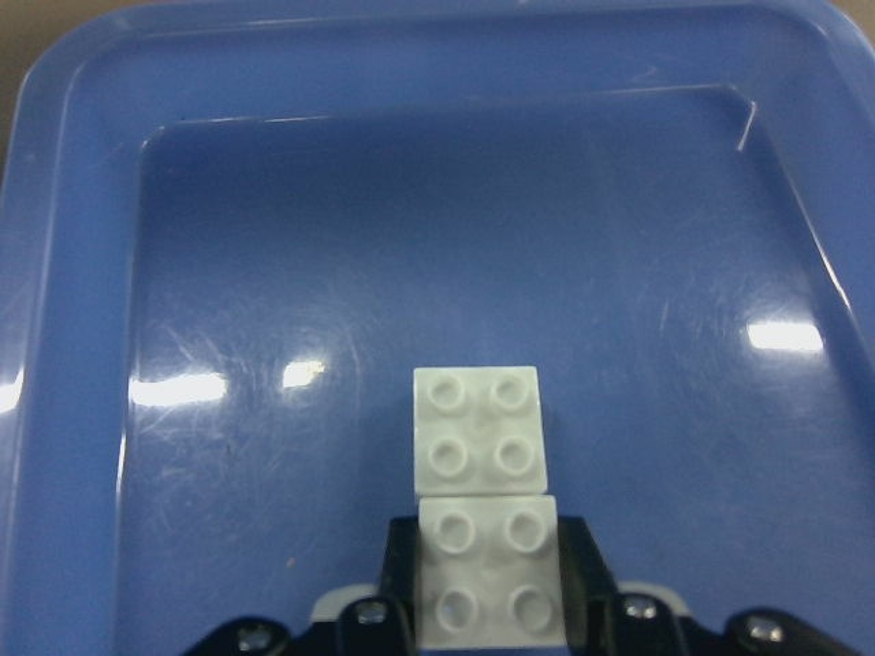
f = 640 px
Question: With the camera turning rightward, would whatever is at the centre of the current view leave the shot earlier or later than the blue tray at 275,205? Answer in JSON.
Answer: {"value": "later"}

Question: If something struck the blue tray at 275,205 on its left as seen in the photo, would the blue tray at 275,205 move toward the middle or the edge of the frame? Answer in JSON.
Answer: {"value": "the middle"}

